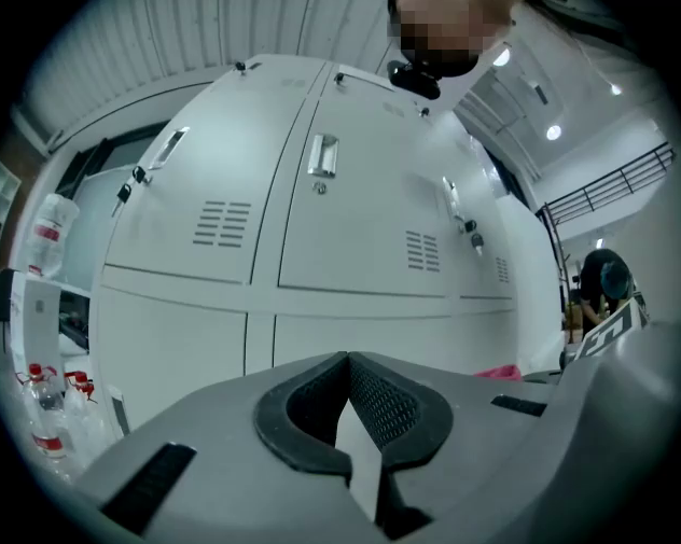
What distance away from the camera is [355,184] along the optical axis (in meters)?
0.22

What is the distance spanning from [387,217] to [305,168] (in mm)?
135

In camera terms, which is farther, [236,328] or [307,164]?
[307,164]

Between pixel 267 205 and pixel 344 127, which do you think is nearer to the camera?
pixel 267 205

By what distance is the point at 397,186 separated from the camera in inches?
9.47

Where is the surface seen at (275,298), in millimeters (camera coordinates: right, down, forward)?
(-69, 28, 164)

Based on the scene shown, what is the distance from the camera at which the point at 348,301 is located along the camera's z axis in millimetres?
183

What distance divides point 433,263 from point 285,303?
21.4cm

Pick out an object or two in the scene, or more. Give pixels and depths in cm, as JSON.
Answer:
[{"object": "metal handle", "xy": [323, 156], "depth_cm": 21.7}]

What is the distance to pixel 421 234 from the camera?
0.23 m

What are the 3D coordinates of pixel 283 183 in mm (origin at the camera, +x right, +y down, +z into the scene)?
(-74, -116, 192)

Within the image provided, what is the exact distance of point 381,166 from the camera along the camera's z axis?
0.24m

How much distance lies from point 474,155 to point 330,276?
0.66 m

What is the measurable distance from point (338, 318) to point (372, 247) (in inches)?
3.84

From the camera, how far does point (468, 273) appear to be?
24.5 centimetres

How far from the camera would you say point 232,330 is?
14.6cm

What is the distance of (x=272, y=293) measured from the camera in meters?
0.16
